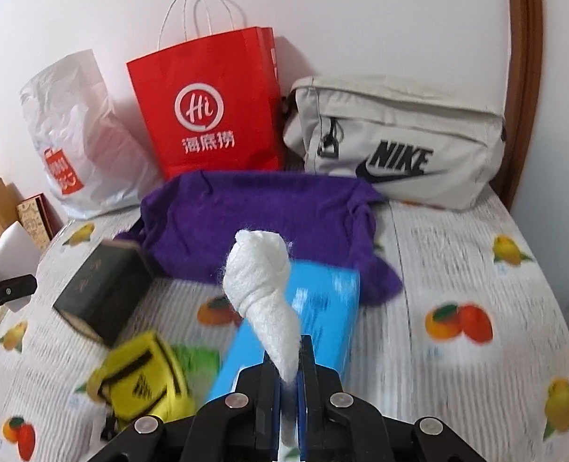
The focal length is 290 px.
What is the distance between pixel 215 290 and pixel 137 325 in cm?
10.8

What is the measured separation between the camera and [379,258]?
314 millimetres

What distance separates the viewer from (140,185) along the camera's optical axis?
504 millimetres

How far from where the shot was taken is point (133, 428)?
0.055 m

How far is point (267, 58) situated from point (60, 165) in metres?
0.406

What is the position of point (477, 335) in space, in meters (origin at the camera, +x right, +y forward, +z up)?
(0.205, 0.241, -0.103)

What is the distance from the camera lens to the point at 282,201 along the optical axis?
1.490 ft

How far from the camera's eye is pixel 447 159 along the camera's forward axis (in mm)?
372

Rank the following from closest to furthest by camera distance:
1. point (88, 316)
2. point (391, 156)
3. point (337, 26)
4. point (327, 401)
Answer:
point (327, 401) → point (88, 316) → point (391, 156) → point (337, 26)

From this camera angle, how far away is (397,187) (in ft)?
1.365

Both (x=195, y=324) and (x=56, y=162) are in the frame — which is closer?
(x=195, y=324)

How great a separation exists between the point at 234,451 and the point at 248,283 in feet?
0.208

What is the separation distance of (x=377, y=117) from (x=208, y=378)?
39.0 centimetres

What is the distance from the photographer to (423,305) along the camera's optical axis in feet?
0.923

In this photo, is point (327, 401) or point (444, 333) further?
point (444, 333)

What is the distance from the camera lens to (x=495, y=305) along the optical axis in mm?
266

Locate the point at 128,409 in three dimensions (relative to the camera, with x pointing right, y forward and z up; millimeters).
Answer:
(-131, 179, -142)

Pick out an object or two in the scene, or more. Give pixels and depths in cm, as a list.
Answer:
- twisted white cloth [265, 286]: 11.1 cm
- grey Nike bag [399, 148]: 38.4 cm
- dark box [103, 289]: 27.3 cm
- purple towel [254, 218]: 42.9 cm
- blue tissue pack [319, 326]: 21.3 cm
- yellow pouch [146, 382]: 19.9 cm
